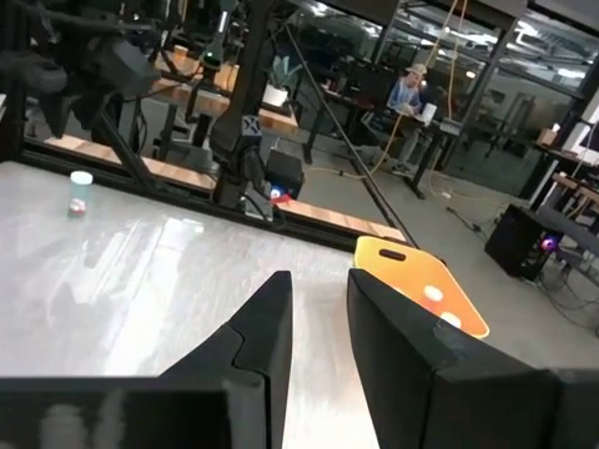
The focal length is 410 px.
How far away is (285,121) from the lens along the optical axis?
1.64m

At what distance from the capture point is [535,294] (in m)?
3.07

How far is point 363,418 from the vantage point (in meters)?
0.41

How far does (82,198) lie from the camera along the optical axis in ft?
1.83

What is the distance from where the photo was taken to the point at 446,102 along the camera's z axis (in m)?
3.98

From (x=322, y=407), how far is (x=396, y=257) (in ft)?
0.99

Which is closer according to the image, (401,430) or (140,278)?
(401,430)

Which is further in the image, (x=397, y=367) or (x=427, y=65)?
(x=427, y=65)

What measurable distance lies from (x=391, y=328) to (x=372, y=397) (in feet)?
0.08

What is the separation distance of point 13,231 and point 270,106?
1.38m

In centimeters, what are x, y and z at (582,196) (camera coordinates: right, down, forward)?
(233.9, -23.2, 339.5)

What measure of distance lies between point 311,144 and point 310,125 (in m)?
0.20

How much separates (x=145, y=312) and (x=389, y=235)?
571mm

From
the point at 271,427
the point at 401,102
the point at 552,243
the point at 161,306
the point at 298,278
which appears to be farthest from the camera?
the point at 401,102

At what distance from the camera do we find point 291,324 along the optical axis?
8.4 cm

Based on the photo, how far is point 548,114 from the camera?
4.20m

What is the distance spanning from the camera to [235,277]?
558 millimetres

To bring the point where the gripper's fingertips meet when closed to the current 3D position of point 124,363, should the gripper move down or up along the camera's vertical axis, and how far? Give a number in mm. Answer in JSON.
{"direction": "down", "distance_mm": 111}

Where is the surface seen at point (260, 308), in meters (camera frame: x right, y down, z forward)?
(-0.008, 0.017, 0.082)

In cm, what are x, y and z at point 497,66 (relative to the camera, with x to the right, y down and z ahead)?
(193.2, -154.4, 398.7)

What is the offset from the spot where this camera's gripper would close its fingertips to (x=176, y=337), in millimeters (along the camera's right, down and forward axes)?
(-137, 101, 314)

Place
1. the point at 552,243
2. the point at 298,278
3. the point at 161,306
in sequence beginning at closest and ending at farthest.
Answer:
the point at 161,306, the point at 298,278, the point at 552,243

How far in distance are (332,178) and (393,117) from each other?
0.85 m

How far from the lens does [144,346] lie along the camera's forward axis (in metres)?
0.40

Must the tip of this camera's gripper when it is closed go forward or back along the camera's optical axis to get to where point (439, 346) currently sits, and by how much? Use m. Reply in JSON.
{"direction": "back", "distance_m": 0.041}

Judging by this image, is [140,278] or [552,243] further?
[552,243]

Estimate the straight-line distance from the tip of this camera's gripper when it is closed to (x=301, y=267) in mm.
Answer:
535
